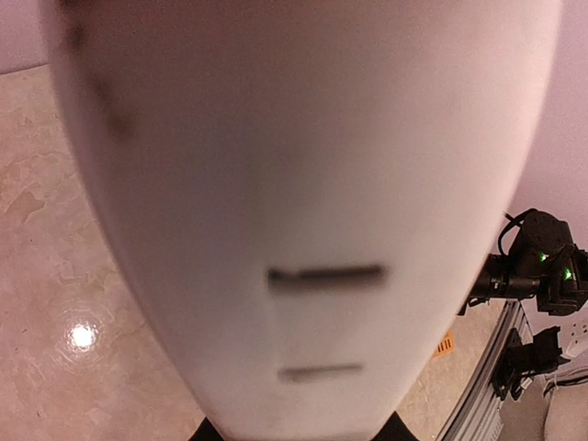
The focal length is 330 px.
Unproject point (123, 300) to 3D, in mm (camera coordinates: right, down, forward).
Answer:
(-156, 72, 261)

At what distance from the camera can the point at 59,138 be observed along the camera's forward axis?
0.911 feet

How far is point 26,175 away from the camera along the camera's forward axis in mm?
245

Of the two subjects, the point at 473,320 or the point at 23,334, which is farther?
the point at 473,320

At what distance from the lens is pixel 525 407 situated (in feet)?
1.828

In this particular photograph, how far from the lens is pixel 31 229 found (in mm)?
233

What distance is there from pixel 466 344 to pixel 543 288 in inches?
9.46

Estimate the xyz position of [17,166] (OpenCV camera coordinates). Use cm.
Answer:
(-28.0, -5.5, 24.1)

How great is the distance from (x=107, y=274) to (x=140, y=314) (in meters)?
0.048

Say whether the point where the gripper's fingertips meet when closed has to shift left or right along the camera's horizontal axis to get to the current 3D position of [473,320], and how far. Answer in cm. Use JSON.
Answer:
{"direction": "right", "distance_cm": 35.1}

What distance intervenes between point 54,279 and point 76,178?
106 millimetres

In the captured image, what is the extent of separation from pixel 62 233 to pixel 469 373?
2.097 feet

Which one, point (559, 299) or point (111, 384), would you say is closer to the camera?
point (111, 384)

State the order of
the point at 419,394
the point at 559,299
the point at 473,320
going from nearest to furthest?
the point at 559,299, the point at 419,394, the point at 473,320

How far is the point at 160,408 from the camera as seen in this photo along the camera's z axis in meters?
0.238

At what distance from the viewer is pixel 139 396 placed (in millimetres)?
233

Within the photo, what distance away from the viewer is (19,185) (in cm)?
23.8

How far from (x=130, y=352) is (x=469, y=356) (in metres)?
0.547

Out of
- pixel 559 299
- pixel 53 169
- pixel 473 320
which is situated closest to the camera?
pixel 53 169

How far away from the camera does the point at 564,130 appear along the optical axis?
0.532 m

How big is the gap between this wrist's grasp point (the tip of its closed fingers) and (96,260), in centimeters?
25.0

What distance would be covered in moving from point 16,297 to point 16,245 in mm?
48

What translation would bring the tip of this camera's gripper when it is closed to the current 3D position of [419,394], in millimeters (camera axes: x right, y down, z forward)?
(180, 201, 309)

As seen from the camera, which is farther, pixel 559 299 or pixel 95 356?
pixel 559 299

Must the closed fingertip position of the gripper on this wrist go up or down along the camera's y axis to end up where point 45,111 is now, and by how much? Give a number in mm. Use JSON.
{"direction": "up", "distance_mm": 174}

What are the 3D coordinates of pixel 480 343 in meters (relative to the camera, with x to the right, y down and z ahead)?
(0.369, 0.242, 0.541)

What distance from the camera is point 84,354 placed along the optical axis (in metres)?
0.222
